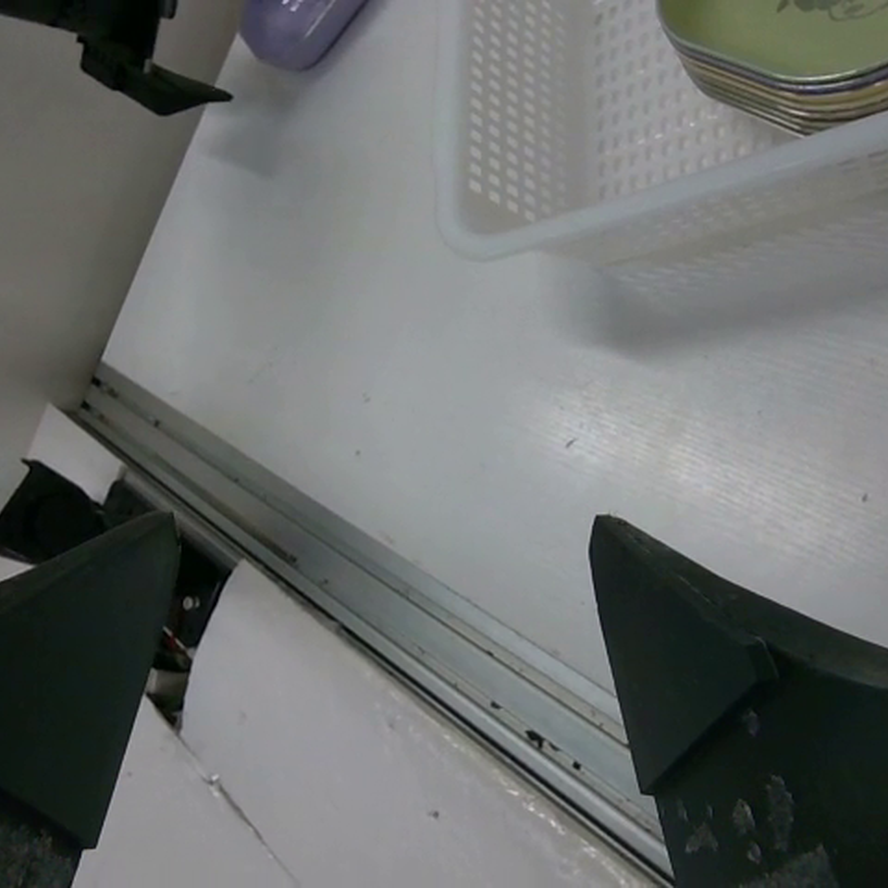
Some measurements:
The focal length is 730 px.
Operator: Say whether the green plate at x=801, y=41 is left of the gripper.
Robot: No
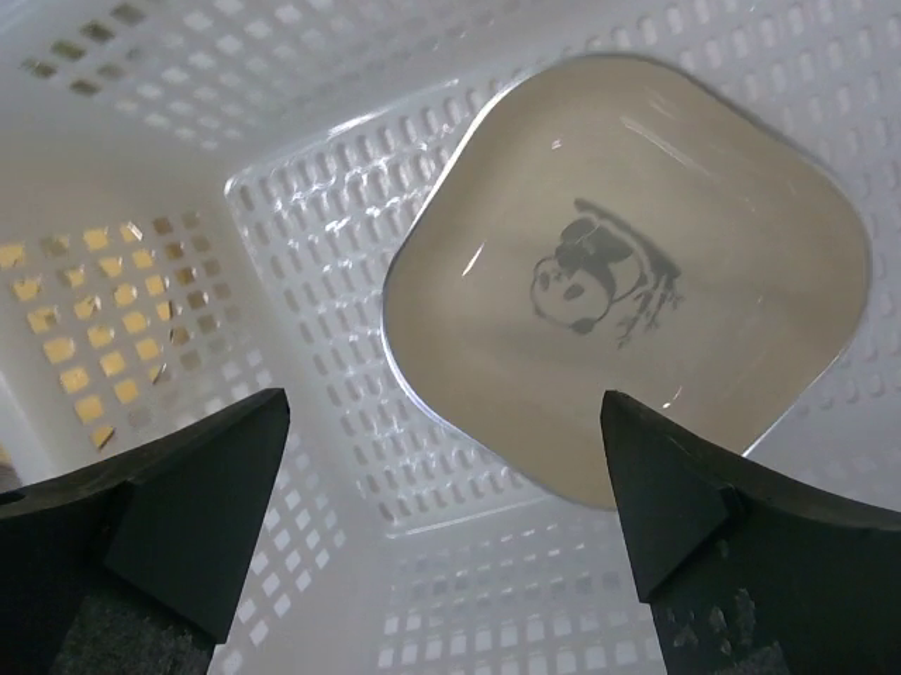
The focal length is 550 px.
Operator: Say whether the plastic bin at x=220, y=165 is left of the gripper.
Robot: Yes
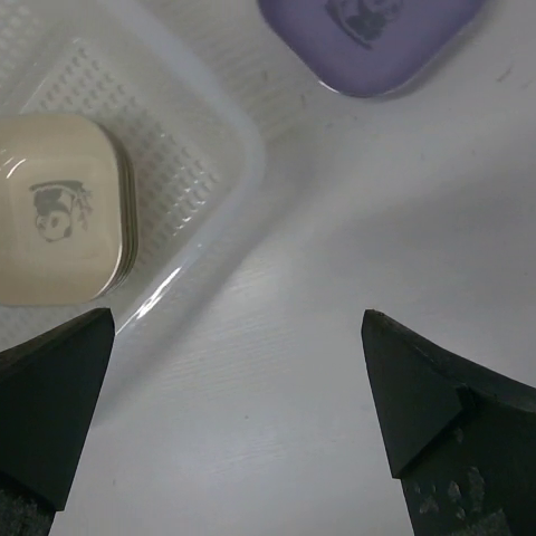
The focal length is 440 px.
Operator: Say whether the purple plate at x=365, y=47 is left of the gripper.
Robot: No
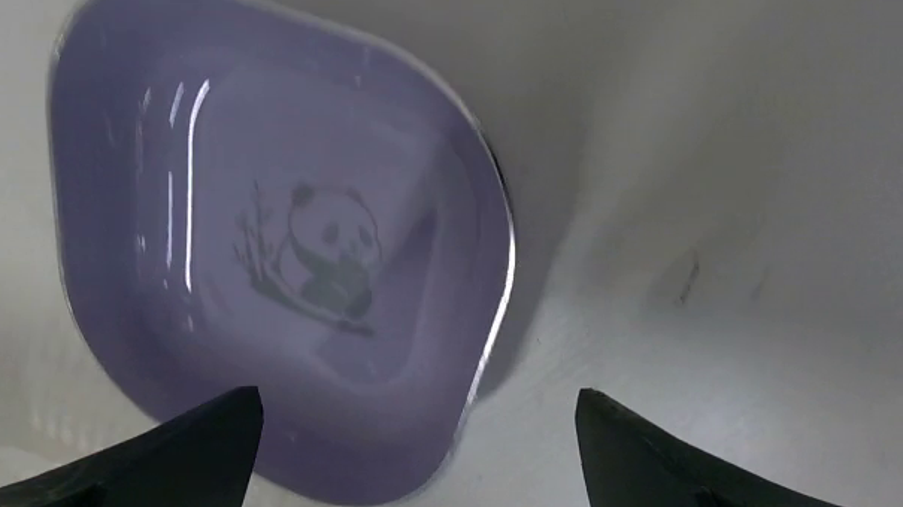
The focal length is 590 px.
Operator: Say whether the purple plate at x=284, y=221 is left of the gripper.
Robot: Yes
